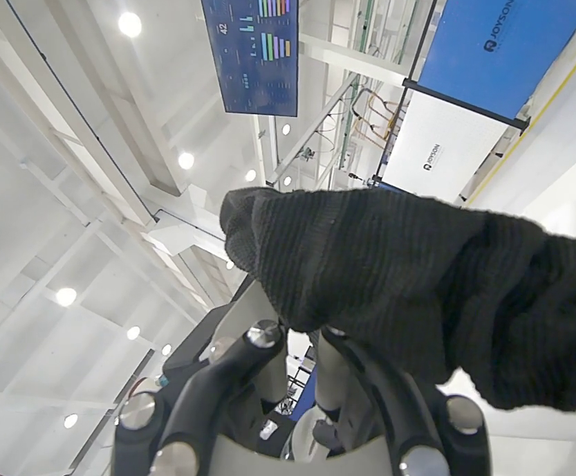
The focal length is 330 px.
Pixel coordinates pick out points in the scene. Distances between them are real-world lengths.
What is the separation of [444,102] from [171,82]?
3182 millimetres

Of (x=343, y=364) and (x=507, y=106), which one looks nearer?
(x=343, y=364)

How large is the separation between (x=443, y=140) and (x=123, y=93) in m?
3.563

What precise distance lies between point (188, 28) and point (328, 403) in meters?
4.828

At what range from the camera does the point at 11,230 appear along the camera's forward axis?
3.762 metres

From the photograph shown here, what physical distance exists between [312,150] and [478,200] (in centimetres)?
321.6

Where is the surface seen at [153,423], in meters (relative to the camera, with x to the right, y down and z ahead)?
(-0.029, 0.040, 0.071)

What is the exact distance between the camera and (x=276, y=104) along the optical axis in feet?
12.116

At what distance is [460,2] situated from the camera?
2394 millimetres

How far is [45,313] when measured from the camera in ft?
14.121

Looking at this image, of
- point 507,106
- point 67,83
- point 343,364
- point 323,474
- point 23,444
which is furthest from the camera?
point 23,444

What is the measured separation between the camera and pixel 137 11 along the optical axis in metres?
3.473

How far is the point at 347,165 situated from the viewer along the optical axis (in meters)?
5.856

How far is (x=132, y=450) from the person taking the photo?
6.6cm

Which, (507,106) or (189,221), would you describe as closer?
(507,106)

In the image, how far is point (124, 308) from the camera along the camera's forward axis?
18.056 feet

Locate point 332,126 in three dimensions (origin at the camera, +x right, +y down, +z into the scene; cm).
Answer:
(69.7, -189.1, 565.2)
